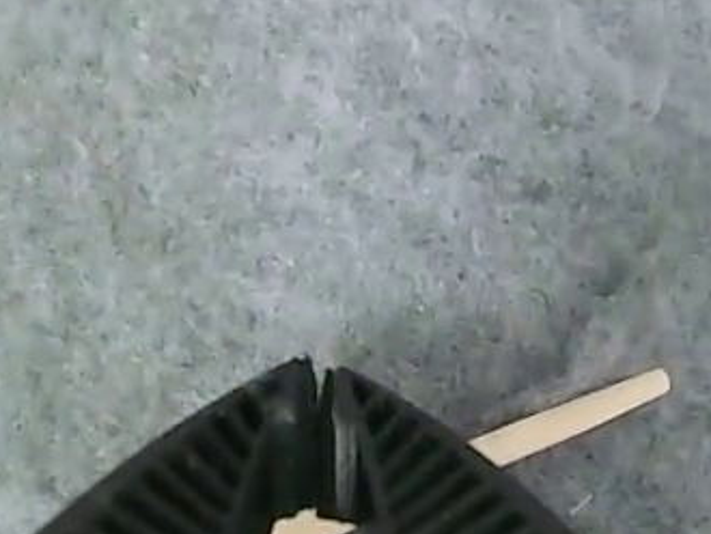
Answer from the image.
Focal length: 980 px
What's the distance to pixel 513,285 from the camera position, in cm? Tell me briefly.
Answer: The camera's distance to pixel 513,285 comes out to 17 cm.
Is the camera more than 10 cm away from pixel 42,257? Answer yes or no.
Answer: yes
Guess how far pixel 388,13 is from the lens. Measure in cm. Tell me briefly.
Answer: The z-distance from the camera to pixel 388,13 is 17 cm.
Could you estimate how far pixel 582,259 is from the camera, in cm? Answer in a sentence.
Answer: Seen from the camera, pixel 582,259 lies at a depth of 17 cm.
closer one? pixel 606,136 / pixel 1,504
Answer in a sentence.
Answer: Comparing how far pixel 606,136 and pixel 1,504 are from the camera, the nearer is pixel 1,504.
